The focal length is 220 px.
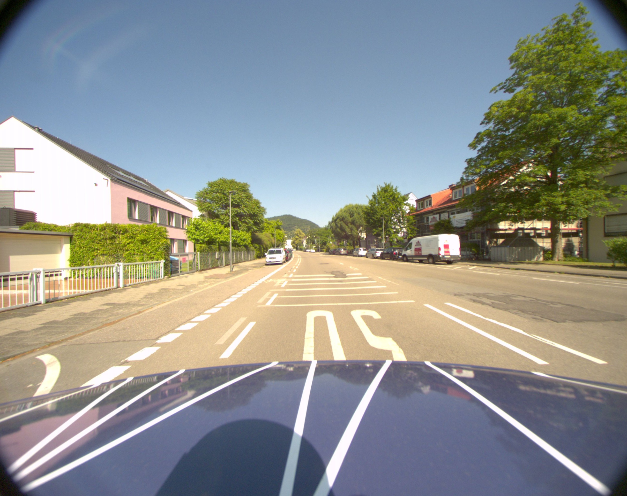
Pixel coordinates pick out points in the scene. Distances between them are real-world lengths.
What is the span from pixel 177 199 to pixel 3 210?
61.2 ft

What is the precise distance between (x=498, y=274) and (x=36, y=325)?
17.9 m

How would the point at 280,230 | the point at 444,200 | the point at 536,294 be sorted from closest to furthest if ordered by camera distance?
the point at 536,294, the point at 444,200, the point at 280,230

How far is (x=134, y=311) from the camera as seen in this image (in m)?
6.52

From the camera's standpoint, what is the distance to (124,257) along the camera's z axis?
458 inches

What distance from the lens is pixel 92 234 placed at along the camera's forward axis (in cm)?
1180

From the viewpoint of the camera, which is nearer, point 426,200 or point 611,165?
point 611,165

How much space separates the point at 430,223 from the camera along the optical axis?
33021 millimetres

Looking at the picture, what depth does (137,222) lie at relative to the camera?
18.2 meters

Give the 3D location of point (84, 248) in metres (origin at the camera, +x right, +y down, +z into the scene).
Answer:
(-12.19, -0.08, 11.67)

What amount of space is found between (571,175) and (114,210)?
30071 mm

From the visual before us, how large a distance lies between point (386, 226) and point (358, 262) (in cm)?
1502

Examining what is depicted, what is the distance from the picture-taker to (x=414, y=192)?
46811 mm

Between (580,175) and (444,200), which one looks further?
(444,200)

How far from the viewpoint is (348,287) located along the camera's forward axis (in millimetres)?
9045

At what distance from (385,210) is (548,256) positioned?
19459mm

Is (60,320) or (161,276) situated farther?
(161,276)

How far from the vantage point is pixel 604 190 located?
45.2 ft

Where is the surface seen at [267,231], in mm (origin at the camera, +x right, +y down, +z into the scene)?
(-10594, -4316, 49385)

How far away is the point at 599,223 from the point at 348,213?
3422 cm

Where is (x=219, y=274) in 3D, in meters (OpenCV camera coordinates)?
(-6.64, 1.65, 15.32)

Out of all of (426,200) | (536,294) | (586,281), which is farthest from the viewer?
(426,200)

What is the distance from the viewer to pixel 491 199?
2128 cm
